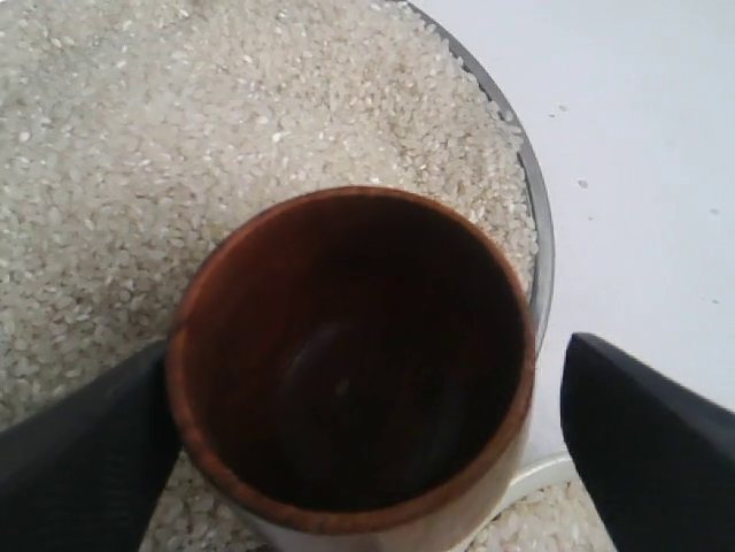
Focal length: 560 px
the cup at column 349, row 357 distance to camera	148 mm
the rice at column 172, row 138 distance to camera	183 mm
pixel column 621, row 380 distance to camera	93 mm
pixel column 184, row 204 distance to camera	180 mm
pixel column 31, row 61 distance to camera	199 mm
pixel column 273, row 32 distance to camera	220 mm
